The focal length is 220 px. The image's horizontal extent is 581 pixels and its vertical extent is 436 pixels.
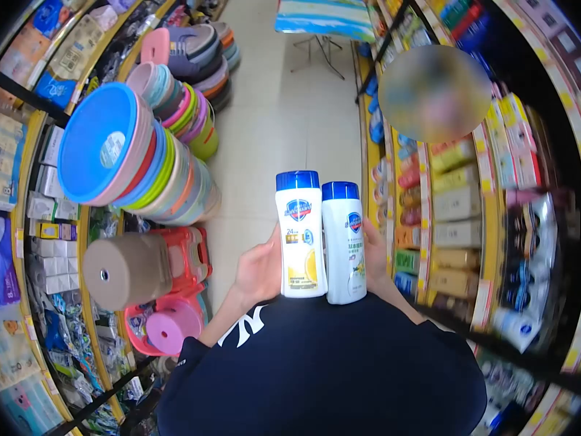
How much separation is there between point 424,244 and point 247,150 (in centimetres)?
119.1

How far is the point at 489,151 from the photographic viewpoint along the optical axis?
329mm

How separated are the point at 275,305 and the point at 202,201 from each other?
0.814 meters

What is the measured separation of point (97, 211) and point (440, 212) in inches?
52.59

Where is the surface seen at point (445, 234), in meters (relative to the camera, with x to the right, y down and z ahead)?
(0.437, 0.042, 0.515)

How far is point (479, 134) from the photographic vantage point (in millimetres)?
348

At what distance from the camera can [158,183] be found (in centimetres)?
61.5

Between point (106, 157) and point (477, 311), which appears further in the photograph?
point (106, 157)

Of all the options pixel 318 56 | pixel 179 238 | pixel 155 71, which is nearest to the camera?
pixel 155 71

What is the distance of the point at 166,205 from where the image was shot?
0.741 metres

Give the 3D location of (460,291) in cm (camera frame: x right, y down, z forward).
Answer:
(43.1, 18.3, 41.7)

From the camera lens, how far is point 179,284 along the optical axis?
3.025 ft

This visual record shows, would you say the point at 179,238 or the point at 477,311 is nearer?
the point at 477,311

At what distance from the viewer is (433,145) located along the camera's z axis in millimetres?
589

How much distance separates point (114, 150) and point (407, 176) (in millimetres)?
1053

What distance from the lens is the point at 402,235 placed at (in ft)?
2.531

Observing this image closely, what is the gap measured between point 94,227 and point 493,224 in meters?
1.368

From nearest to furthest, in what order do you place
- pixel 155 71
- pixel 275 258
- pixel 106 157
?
pixel 275 258, pixel 106 157, pixel 155 71

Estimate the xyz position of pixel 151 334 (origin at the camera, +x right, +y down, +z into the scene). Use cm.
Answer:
(-64.9, 53.8, 77.8)

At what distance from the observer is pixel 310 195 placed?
26.7cm

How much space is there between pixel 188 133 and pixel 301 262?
971 millimetres

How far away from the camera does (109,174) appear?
40.5 centimetres
